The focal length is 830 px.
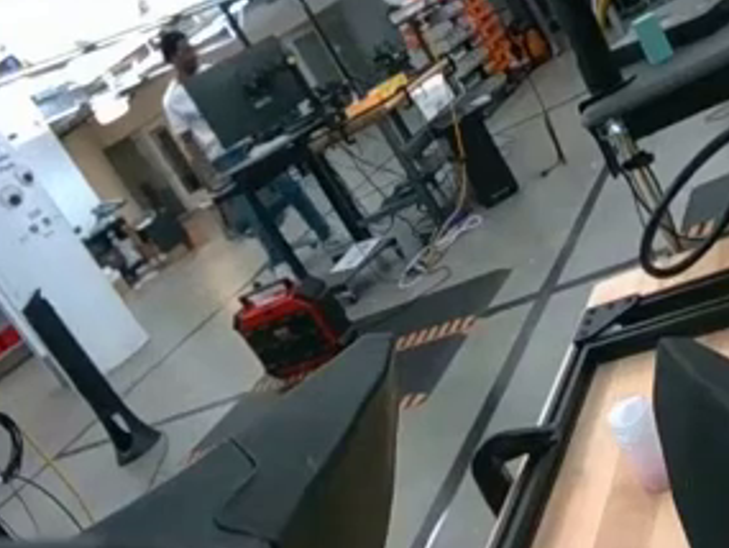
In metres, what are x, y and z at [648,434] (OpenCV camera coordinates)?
(0.211, 0.118, 0.601)

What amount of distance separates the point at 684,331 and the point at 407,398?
251.1cm

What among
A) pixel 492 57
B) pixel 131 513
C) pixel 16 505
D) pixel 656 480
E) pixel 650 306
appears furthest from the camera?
pixel 492 57

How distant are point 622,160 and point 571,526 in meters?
0.67

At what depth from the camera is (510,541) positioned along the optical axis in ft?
2.02

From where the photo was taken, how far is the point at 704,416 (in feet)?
0.28

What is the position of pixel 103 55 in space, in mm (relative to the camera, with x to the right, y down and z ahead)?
(-1763, -1500, 5792)

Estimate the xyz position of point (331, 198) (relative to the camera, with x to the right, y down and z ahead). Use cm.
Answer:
(-17.9, -44.3, 485.3)

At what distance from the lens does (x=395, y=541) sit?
2394 millimetres

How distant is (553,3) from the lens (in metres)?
1.04

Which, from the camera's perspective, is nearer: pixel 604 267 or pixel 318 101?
pixel 604 267

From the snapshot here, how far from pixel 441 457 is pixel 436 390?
499 millimetres

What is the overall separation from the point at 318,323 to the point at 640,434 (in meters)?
3.45

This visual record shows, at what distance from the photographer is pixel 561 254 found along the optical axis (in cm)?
361.0

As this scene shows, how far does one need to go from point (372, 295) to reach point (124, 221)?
219.0 centimetres

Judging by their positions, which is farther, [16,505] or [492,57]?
[492,57]

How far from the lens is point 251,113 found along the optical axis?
4.63 metres

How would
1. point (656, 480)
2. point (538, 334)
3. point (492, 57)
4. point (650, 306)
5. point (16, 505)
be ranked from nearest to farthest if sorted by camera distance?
point (656, 480) → point (650, 306) → point (538, 334) → point (16, 505) → point (492, 57)

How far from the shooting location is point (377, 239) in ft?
15.83

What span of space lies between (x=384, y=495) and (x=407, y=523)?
245.4cm

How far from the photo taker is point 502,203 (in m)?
4.82

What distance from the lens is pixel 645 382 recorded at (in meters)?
0.71

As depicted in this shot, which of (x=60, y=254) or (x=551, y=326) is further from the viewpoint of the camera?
(x=60, y=254)
